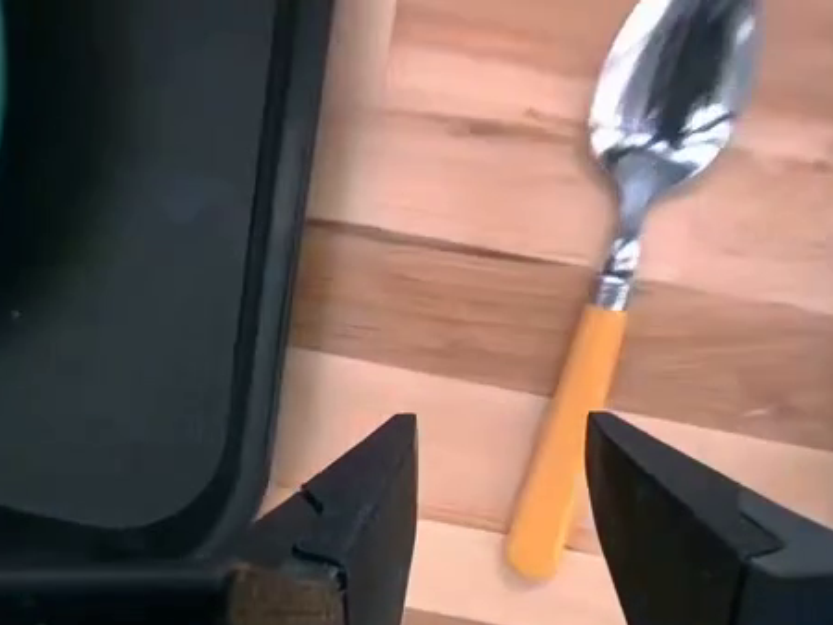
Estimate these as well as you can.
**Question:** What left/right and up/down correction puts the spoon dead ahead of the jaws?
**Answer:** Roughly 53 mm to the right and 66 mm up.

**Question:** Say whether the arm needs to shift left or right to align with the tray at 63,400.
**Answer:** Looks like left.

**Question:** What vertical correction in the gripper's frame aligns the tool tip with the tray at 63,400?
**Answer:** In the gripper frame, the vertical correction needed to align with the tray at 63,400 is 38 mm down.

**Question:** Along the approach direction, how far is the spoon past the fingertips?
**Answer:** Around 91 mm forward.

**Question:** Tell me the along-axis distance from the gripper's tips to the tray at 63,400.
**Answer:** About 90 mm.

